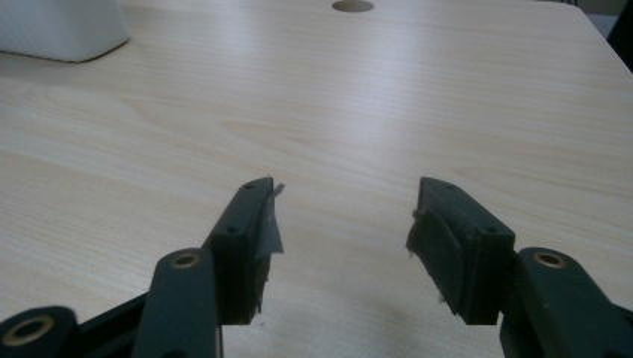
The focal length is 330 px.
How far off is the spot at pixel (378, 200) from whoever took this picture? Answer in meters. Depth: 0.169 m.
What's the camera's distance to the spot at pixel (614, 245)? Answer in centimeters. 15.0 cm or so.
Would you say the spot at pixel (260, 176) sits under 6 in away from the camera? No.
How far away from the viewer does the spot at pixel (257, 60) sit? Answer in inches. About 11.3 in from the camera.
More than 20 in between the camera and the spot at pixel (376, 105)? No.
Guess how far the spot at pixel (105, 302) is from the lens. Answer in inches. Depth: 5.2 in.
